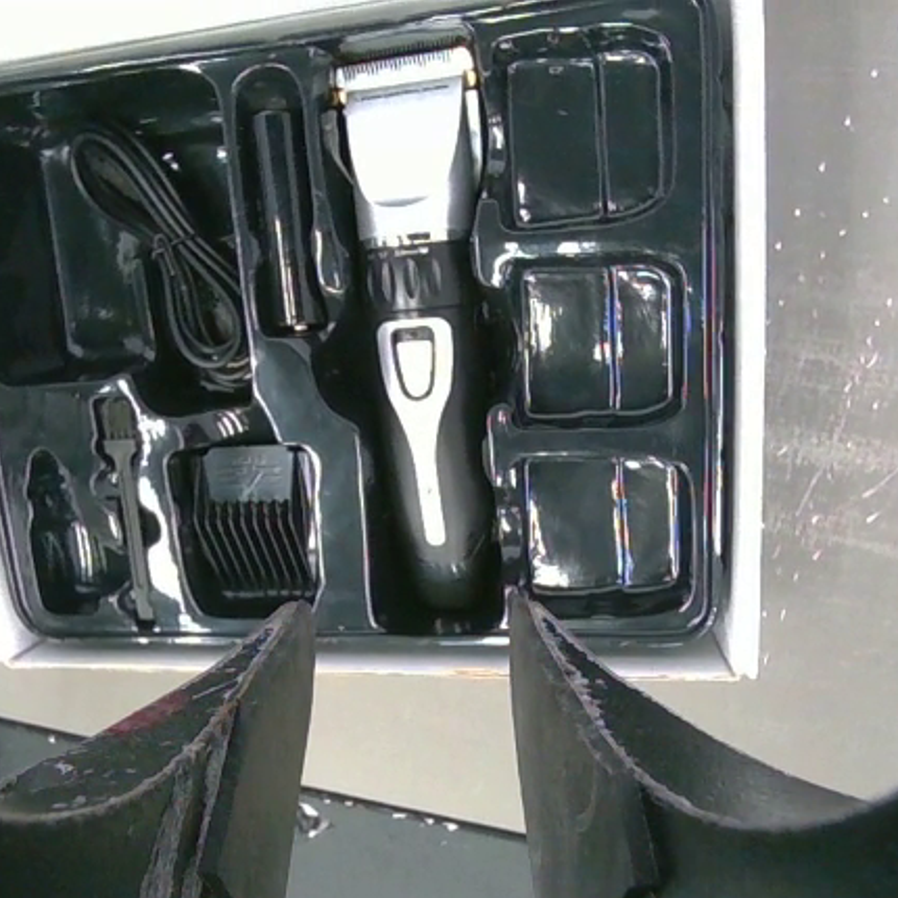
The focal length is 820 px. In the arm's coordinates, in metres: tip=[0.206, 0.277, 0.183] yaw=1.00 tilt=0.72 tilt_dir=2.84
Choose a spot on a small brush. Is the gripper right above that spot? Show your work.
Small brush: at (120, 431)
Spot straight below the gripper: (501, 498)
Gap right in the image ~ -0.133 m
Gap up in the image ~ 0.019 m
Image right, in the arm's axes = (cos(yaw), sin(yaw)) = (cos(1.00), sin(1.00)) = (0.540, 0.841)
Image up, in the arm's axes = (-sin(yaw), cos(yaw)) = (-0.841, 0.540)
Move = gap right * image right + gap up * image up = -0.133 * (0.540, 0.841) + 0.019 * (-0.841, 0.540) = (-0.088, -0.102) m
New position = tip + move = (0.206, 0.277) + (-0.088, -0.102) = (0.118, 0.175) m
Length of the move = sqrt((-0.088)**2 + (-0.102)**2) = 0.135 m
Lined up (within 0.02 m)? 0.135 >= 0.02, so no
